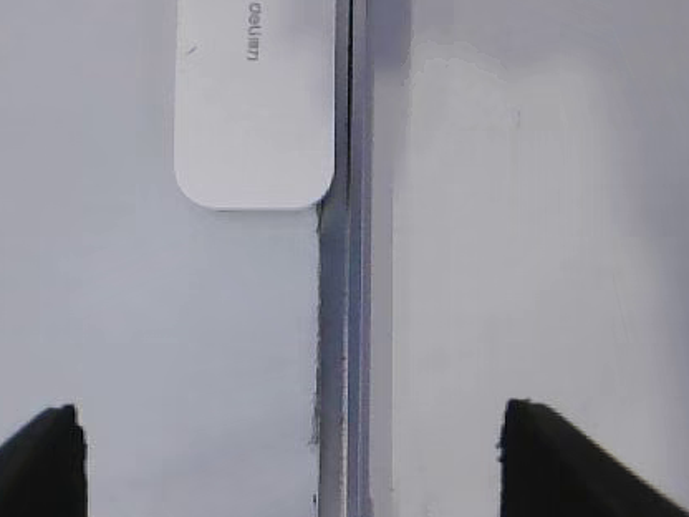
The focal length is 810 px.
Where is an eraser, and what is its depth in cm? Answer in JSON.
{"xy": [257, 68], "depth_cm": 30.8}
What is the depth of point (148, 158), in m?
0.34
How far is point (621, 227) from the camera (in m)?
0.33
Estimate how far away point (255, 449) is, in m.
0.32
